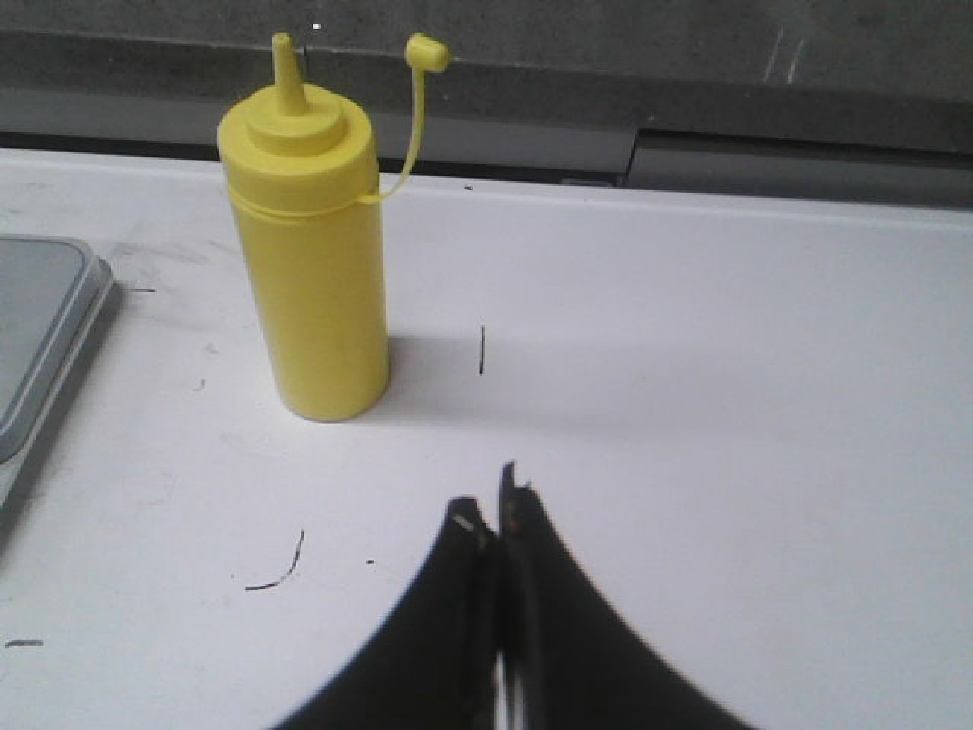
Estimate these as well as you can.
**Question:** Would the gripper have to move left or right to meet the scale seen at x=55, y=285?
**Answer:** To grasp the scale, the jaws have to slide left.

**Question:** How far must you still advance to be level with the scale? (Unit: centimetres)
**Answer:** Moving straight along its axis, the tool tip reaches the level of the scale after 29.0 cm.

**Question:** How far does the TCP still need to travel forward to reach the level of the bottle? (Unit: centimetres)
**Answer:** Depth-wise, along the approach, the bottle lies in front of the fingers by 19.3 cm.

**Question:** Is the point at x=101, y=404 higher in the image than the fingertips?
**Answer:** Yes.

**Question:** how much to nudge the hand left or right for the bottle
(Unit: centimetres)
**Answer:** For the fingers to line up with the bottle, the hand should shift 7.4 cm left.

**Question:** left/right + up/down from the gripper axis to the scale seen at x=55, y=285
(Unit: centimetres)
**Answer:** The sideways and vertical offset from the gripper's axis to the scale seen at x=55, y=285 is 23.3 cm left and 4.0 cm down.

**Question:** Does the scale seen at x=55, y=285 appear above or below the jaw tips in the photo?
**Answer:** In the photo, the scale seen at x=55, y=285 is above the jaw tips.

